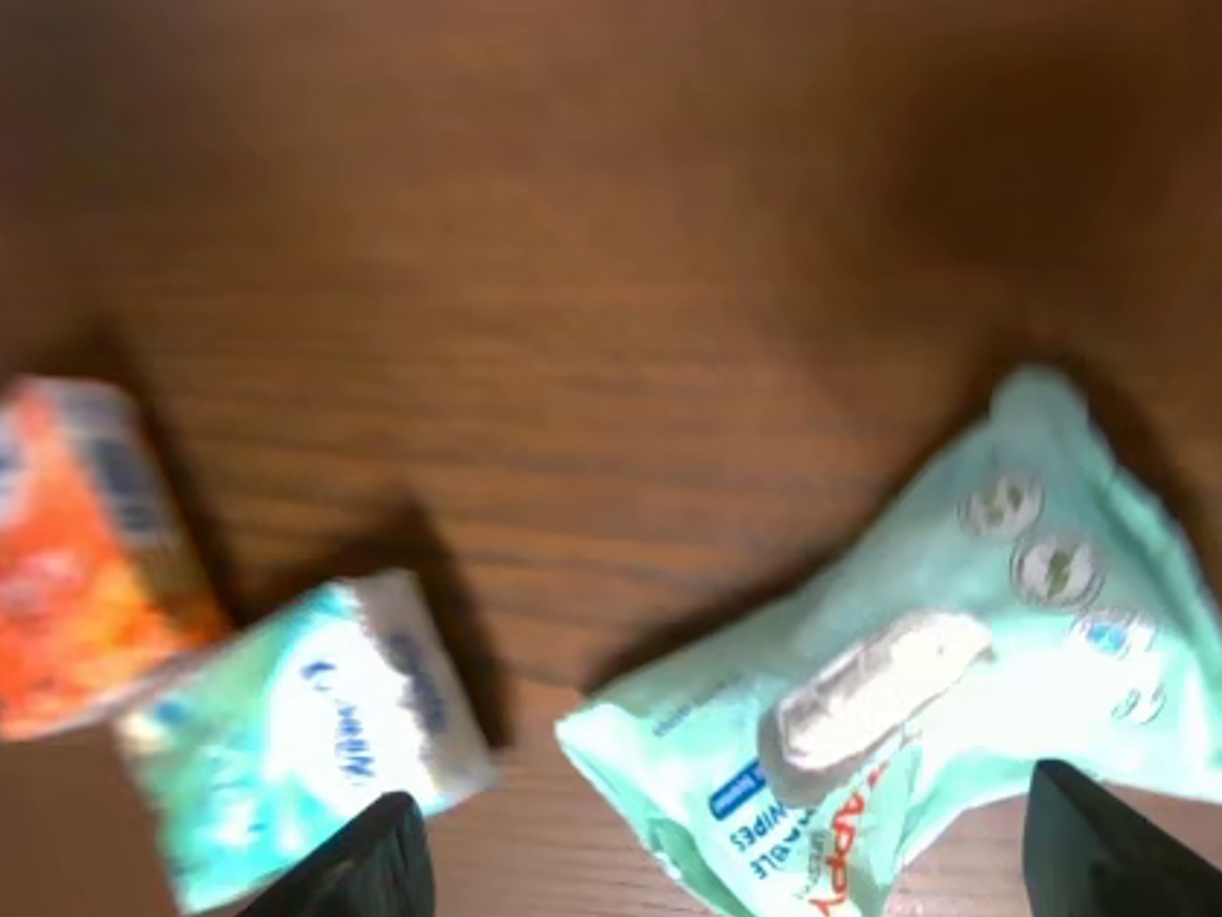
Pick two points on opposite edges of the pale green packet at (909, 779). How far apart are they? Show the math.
Real span ≈ 10.5 cm
Endpoints: (731, 916), (1194, 563)
Span in the image = √((1194 − 731)² + (916 − 563)²) = 582 px
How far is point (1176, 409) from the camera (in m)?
0.178
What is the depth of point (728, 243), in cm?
19.9
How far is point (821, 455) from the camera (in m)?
0.197
